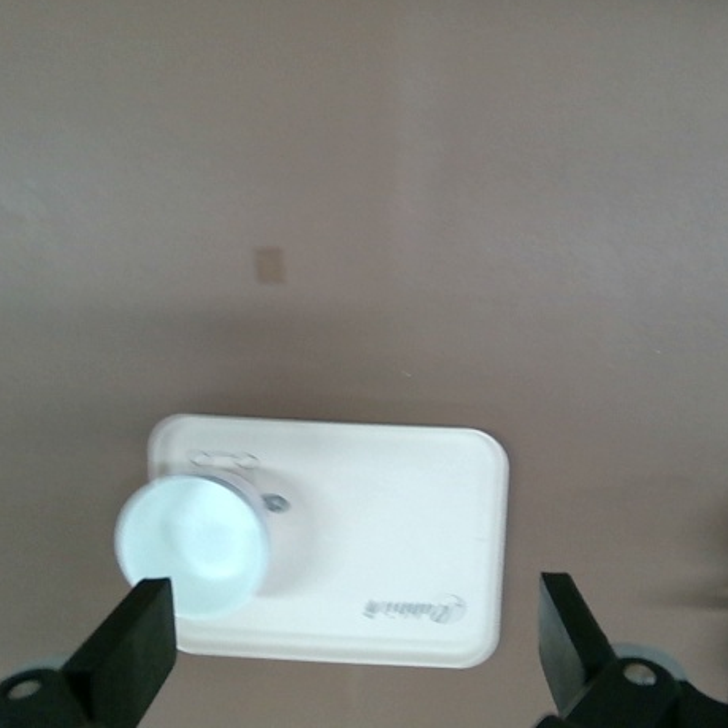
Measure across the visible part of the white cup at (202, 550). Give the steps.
True size ≈ 12.5 cm
Endpoints: (127, 501), (257, 586)
Apparent size = √((257 − 127)² + (586 − 501)²) = 155 px
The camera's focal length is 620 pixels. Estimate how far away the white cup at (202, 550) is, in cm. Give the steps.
Distance from the camera = focal length × true size / apparent size = 620 × 12.5 / 155 = 50.0 cm
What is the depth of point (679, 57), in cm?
47.8
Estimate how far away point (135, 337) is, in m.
0.527
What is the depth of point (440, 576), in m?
0.544
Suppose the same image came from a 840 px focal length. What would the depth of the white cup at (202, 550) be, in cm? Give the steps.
Distance from the camera = focal length × true size / apparent size = 840 × 12.5 / 155 = 67.7 cm
